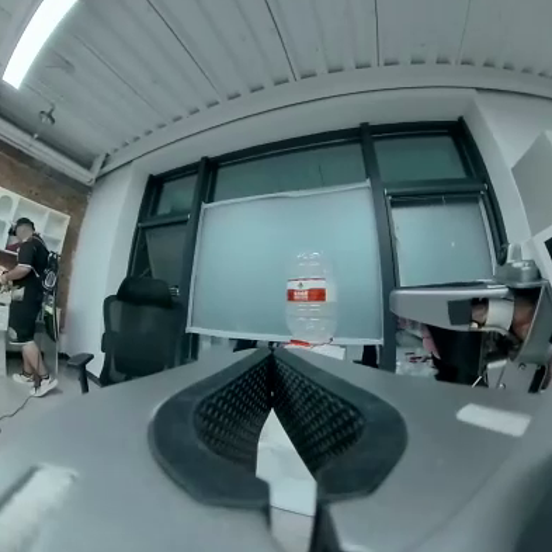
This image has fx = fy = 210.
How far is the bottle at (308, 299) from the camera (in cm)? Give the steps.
Actual size ≈ 21.6 cm
Endpoints: (287, 299), (336, 299)
Size in pixels = 336 - 287 = 49 px
Depth = focal length × actual size / size in pixels = 210 × 21.6 / 49 = 92.6 cm
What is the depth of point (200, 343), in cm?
182.6
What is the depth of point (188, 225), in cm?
200.2
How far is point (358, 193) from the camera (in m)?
1.60
